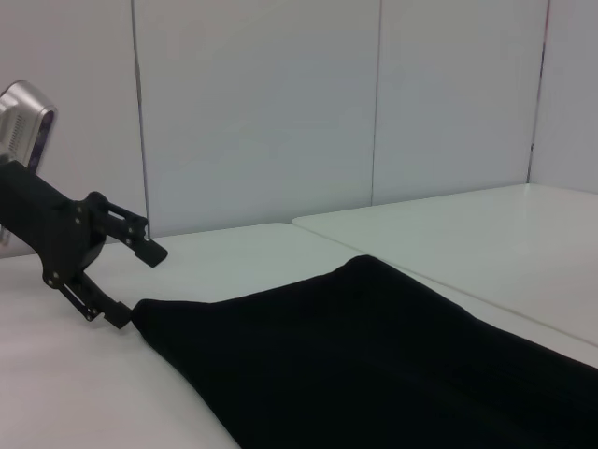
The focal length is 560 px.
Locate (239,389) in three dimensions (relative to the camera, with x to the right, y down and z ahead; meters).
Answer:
(-0.044, 0.111, 0.383)

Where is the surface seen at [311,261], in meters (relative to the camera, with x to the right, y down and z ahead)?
(0.008, 0.043, 0.678)

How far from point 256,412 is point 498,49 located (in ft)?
3.00

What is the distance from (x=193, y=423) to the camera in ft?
1.18

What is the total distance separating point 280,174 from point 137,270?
0.31 metres

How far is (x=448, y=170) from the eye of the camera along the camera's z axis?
42.20 inches

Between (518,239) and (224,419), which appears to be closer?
(224,419)

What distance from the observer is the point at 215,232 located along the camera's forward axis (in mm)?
812

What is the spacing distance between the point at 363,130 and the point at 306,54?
6.50 inches

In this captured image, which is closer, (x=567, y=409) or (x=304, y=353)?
(x=567, y=409)

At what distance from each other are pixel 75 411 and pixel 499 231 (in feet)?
2.07

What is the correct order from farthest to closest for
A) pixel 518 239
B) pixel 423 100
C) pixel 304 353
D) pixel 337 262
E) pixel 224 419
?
pixel 423 100 > pixel 518 239 > pixel 337 262 > pixel 304 353 > pixel 224 419

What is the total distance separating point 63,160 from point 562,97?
90.6cm

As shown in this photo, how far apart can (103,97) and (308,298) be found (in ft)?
1.29

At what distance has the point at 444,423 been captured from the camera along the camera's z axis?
0.35 m

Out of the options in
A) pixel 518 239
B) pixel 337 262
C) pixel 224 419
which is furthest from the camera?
pixel 518 239

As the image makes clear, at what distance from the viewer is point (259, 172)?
0.86m

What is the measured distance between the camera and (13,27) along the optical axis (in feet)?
2.14

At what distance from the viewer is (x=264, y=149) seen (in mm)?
857

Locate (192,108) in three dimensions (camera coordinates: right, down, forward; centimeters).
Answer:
(-15.5, -16.1, 78.3)

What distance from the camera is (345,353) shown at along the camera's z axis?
0.44 metres

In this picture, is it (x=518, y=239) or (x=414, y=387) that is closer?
(x=414, y=387)

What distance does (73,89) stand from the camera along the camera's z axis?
2.296 feet
